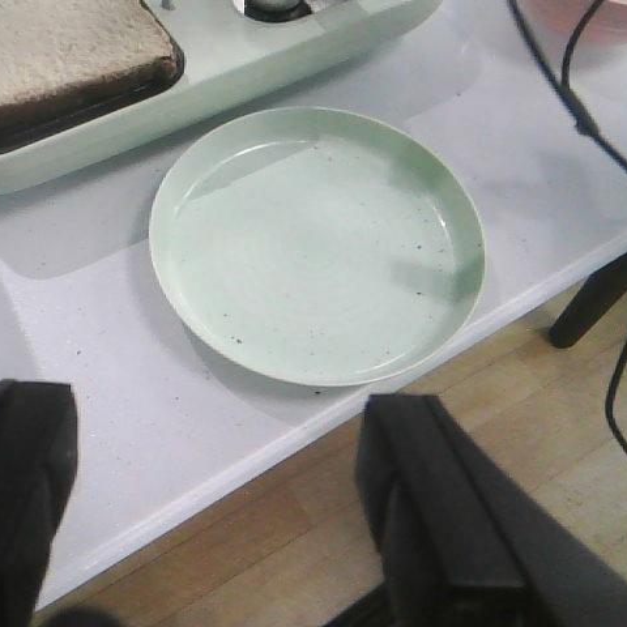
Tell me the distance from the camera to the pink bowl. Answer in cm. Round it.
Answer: 41
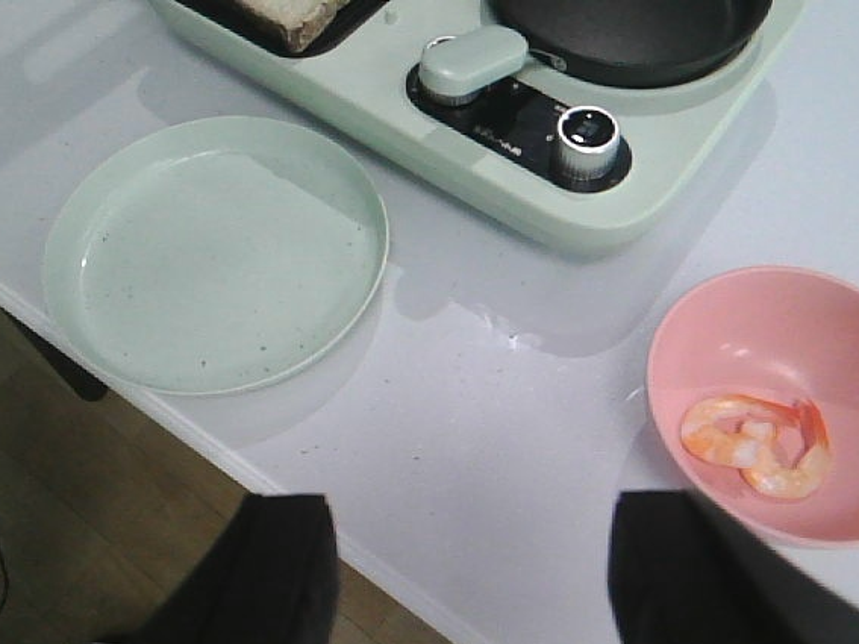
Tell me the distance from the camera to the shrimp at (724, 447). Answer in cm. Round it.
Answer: 36
